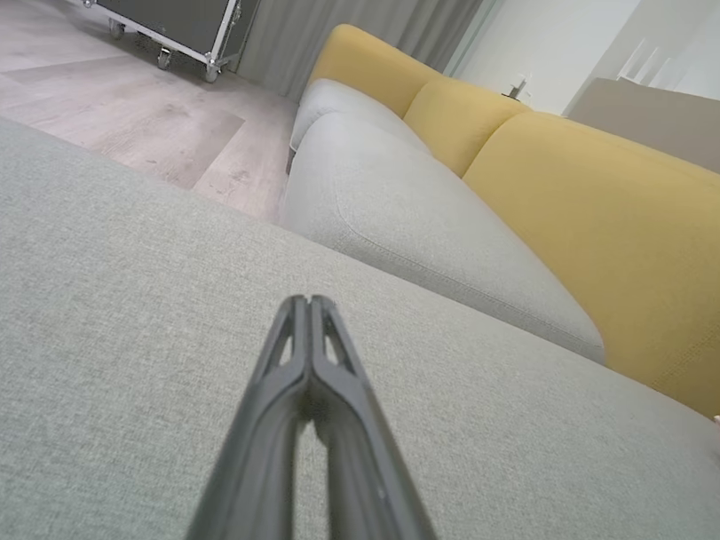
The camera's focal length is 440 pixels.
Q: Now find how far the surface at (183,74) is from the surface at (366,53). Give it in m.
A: approx. 1.08 m
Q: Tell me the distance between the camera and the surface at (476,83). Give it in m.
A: approx. 2.85 m
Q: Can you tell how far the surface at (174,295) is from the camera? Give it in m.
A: approx. 0.24 m
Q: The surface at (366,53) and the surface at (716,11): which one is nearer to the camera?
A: the surface at (716,11)
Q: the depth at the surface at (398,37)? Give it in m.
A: approx. 3.37 m
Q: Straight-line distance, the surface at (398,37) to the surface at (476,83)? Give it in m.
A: approx. 0.90 m
